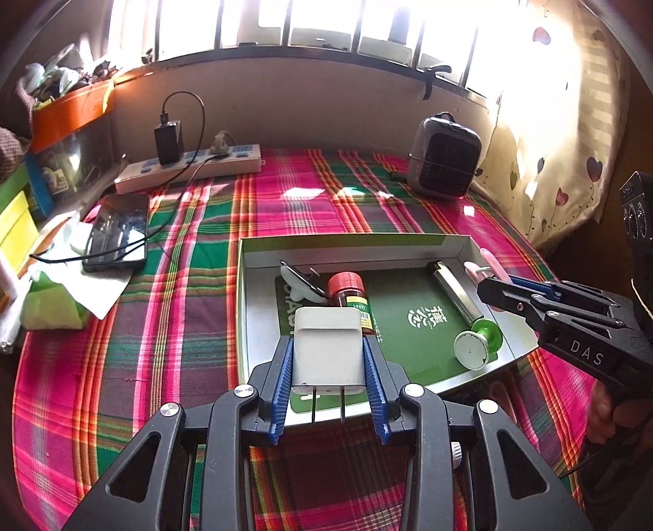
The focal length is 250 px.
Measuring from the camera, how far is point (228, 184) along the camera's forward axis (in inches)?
12.76

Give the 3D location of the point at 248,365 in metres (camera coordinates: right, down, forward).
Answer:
(-0.053, 0.060, 0.160)

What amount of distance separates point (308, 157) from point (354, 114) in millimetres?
156

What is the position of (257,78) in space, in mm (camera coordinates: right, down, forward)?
(-134, -392, 366)

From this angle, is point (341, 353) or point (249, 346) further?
point (249, 346)

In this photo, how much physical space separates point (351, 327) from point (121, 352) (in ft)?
0.596

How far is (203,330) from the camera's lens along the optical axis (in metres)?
0.175

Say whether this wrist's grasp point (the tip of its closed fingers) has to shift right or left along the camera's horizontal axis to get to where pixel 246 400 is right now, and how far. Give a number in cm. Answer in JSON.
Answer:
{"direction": "left", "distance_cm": 2.5}

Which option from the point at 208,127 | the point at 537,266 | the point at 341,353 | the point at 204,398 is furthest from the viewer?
the point at 208,127

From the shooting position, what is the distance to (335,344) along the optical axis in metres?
0.110

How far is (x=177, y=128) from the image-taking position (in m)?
0.292

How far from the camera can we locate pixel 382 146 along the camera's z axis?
50.5 centimetres

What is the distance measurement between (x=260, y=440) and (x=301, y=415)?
8.7 centimetres

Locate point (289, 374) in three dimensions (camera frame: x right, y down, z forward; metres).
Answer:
(-0.015, 0.040, 0.099)

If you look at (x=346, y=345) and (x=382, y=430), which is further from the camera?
(x=346, y=345)

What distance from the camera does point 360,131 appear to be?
477 millimetres

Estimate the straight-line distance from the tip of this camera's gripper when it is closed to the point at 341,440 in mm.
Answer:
69

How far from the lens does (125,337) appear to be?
0.507 ft

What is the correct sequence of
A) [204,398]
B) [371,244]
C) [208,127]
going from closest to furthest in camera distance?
[204,398], [371,244], [208,127]

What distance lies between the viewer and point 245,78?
14.23 inches

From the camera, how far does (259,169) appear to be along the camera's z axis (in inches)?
14.19

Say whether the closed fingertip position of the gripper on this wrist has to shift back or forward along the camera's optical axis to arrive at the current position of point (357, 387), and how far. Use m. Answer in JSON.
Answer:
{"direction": "back", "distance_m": 0.029}

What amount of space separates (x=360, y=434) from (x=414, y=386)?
0.292 feet

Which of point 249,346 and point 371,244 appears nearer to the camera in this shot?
point 249,346

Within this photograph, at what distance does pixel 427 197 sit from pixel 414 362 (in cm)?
30.7

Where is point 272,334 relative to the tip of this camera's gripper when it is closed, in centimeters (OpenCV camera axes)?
(-3.9, 0.7, 4.9)

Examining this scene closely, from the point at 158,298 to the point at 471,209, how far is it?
0.486m
